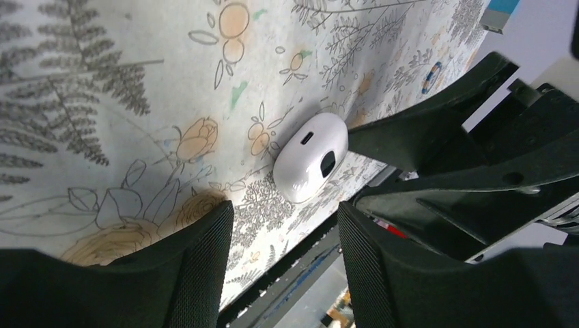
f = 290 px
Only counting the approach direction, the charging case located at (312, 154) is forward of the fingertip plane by 2.2 cm.
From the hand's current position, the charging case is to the right.
